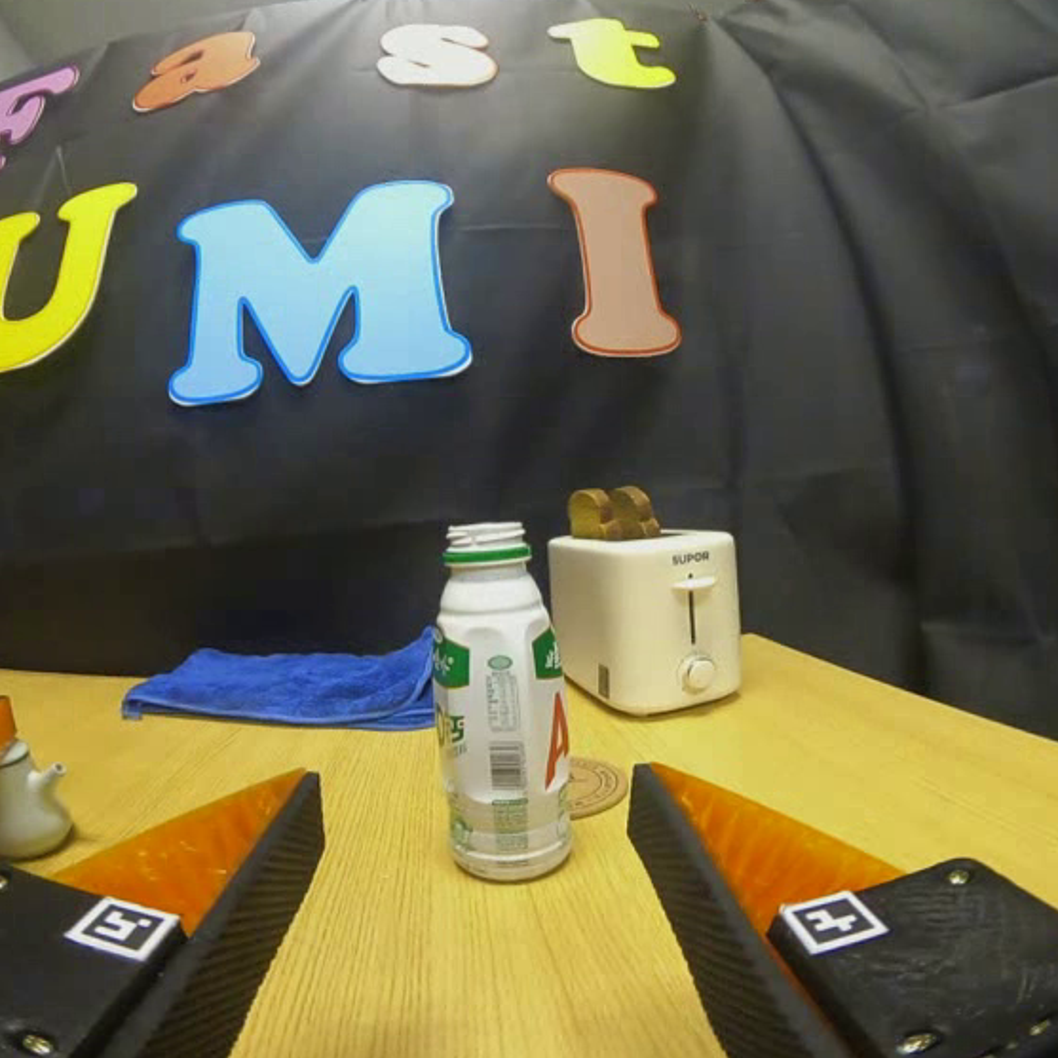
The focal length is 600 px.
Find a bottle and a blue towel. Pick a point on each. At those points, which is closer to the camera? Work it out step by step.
Bottle: at (498, 658), depth ~ 24.4 cm
Blue towel: at (312, 690), depth ~ 51.8 cm
Depths: 24.4 < 51.8
Closer: bottle
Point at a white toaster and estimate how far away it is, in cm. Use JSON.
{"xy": [642, 601], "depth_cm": 44.2}
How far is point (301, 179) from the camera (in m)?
0.655
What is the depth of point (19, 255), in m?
0.607
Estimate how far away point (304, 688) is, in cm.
52.3
